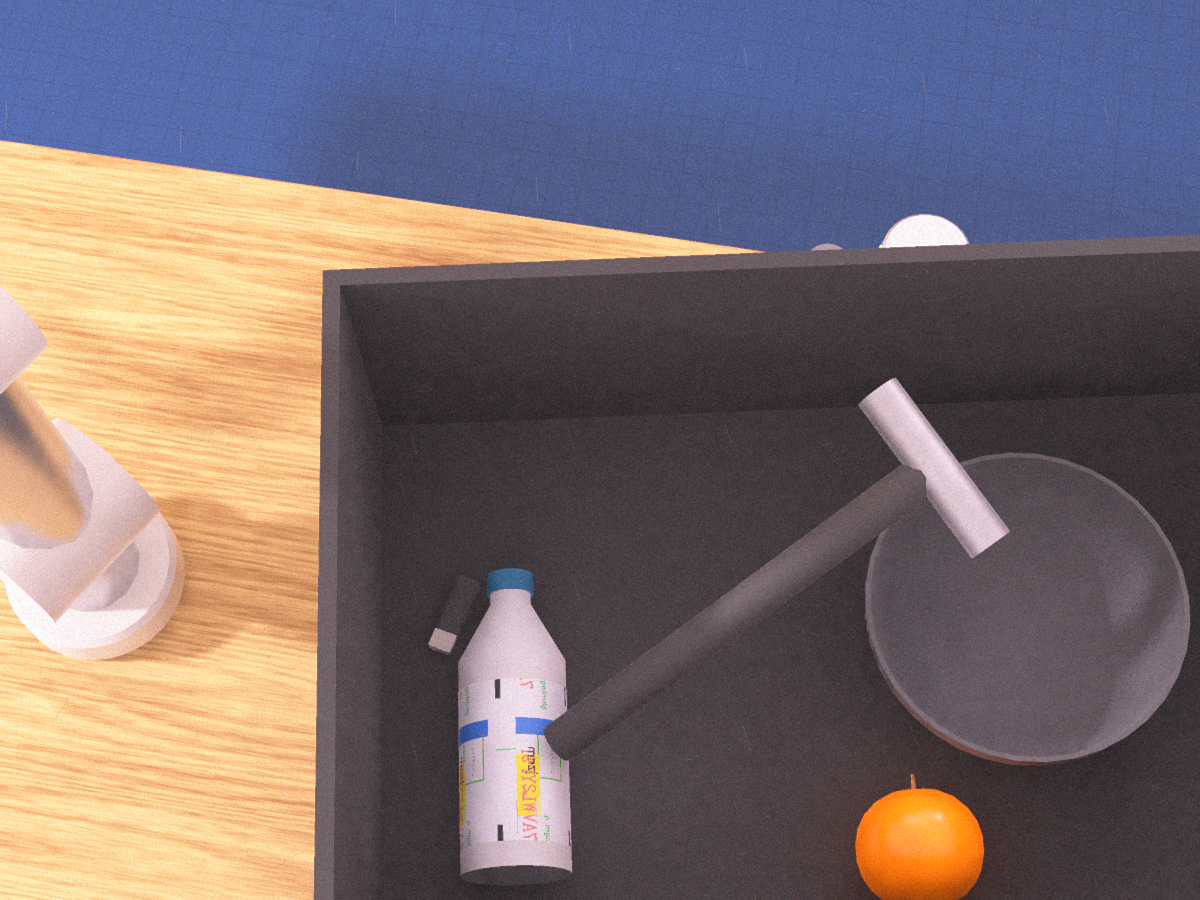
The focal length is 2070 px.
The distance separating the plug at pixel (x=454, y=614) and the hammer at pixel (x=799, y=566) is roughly 0.9ft.
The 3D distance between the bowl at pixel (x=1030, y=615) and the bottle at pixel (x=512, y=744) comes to 1.2ft.
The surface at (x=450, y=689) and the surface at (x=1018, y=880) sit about 1.2ft from each other.
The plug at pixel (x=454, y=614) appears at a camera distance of 4.4ft.
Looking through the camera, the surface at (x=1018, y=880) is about 4.2ft away.
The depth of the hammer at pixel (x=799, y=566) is 4.0ft.
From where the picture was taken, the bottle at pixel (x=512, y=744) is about 4.1ft away.
